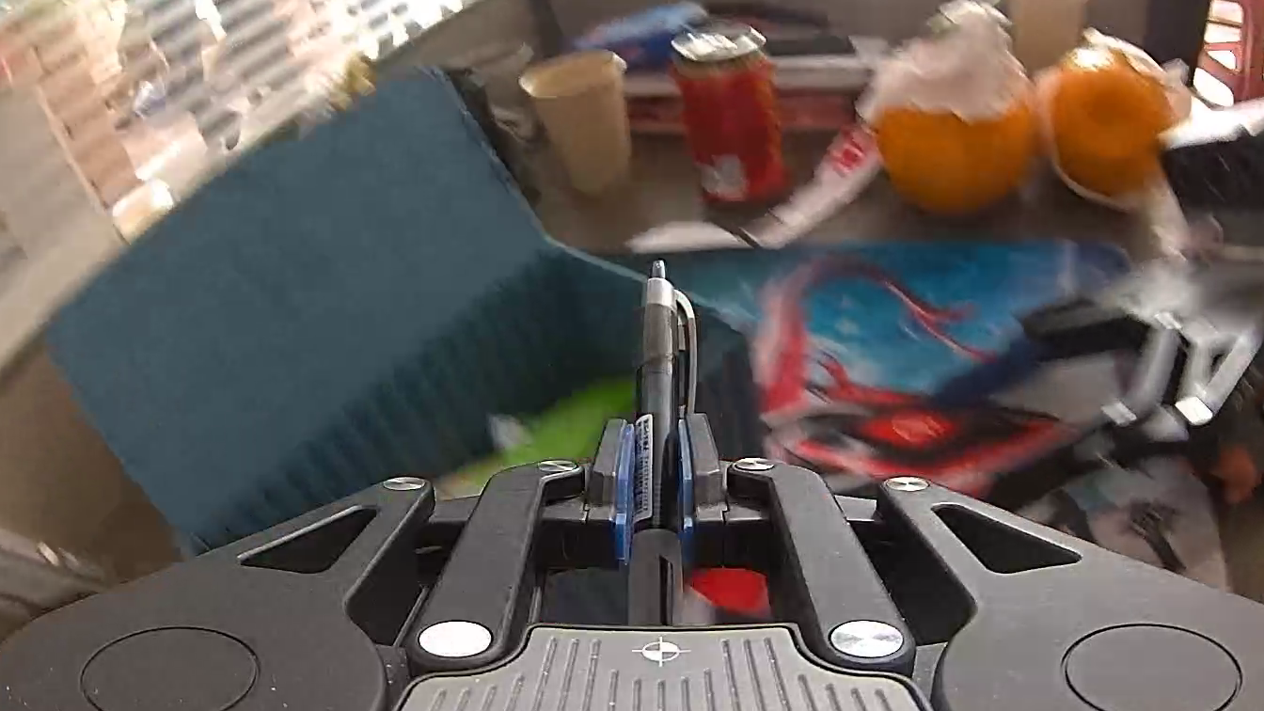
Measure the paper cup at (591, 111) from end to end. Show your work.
Actual size ≈ 10.7 cm
Opposite edges: (563, 57), (624, 173)
Size in the image = √((624 − 563)² + (173 − 57)²) = 131 px
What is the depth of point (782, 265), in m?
0.428
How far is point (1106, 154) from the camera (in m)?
0.368
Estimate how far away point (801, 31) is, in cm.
59.0
